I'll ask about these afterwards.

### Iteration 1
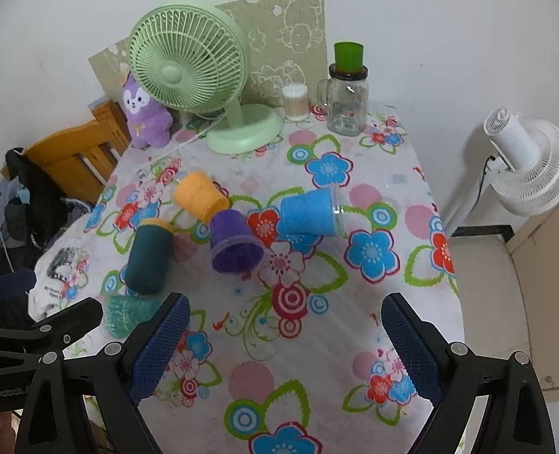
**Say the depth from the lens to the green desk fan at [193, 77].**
I'd estimate 30.9 centimetres.

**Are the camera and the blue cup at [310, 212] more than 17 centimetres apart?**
Yep

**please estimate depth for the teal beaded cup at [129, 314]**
Estimated at 27.7 centimetres.


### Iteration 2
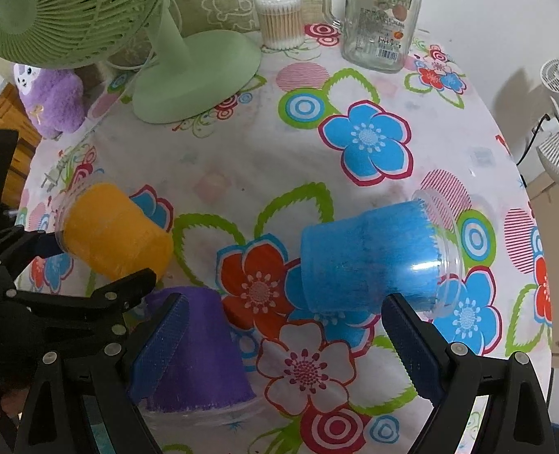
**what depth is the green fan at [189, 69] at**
23.6 centimetres, roughly.

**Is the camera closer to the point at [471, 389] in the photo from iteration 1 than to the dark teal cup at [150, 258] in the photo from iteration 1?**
Yep

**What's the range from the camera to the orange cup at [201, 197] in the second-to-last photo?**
The depth is 36.9 centimetres.

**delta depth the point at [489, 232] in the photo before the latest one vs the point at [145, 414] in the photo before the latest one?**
My estimate is 77.6 centimetres.

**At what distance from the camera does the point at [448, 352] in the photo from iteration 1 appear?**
Roughly 6.3 centimetres from the viewpoint.

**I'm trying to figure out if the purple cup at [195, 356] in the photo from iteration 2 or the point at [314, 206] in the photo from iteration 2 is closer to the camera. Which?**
Pretty sure it's the purple cup at [195, 356] in the photo from iteration 2.

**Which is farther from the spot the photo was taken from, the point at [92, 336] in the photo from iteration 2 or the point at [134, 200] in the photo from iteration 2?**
The point at [134, 200] in the photo from iteration 2 is farther.

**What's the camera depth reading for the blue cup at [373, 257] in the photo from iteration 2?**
The camera is 11.5 centimetres from the blue cup at [373, 257] in the photo from iteration 2.

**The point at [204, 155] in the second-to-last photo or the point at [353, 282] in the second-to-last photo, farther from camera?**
The point at [204, 155] in the second-to-last photo is farther.

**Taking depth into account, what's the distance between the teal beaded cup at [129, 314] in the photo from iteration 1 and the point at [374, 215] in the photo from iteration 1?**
About 38.2 centimetres.

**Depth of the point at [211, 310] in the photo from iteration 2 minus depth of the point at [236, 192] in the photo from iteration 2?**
Roughly -6.3 centimetres.

